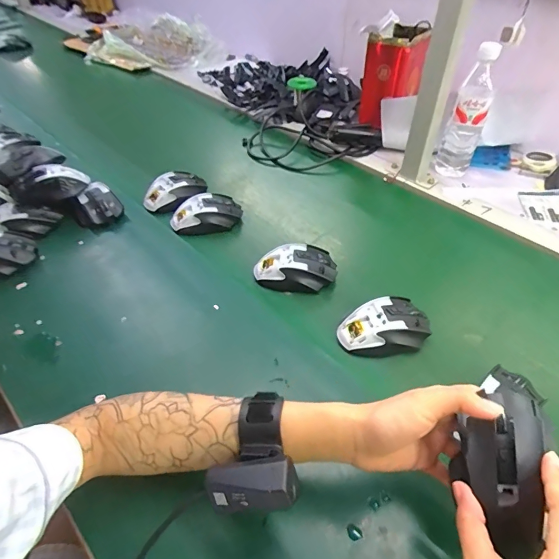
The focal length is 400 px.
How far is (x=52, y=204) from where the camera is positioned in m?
0.662

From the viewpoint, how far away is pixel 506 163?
2.636ft

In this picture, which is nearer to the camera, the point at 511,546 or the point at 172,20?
the point at 511,546

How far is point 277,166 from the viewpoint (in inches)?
32.52

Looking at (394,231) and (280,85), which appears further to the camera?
(280,85)

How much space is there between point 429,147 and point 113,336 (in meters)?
0.610

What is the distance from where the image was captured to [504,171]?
794 millimetres

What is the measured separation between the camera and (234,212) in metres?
0.677

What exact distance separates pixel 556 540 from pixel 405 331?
26.2 cm

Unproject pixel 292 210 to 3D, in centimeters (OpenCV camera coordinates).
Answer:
(2.3, -11.9, 69.5)

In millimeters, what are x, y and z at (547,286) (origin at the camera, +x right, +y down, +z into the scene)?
(511, 13, 758)

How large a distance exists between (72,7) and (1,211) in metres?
1.556

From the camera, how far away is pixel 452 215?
0.774 metres

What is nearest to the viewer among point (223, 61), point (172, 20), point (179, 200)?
point (179, 200)

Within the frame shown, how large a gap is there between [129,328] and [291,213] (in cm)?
32.4

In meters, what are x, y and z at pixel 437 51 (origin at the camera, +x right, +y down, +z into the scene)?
(0.242, -0.350, 0.613)

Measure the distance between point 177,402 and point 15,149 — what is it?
671 mm

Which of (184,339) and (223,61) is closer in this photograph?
(184,339)

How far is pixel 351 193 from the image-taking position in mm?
769

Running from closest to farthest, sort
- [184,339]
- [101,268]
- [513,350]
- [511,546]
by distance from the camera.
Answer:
1. [511,546]
2. [184,339]
3. [101,268]
4. [513,350]

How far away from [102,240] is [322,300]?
366 mm

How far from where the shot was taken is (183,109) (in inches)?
55.11

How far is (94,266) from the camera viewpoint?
23.69 inches
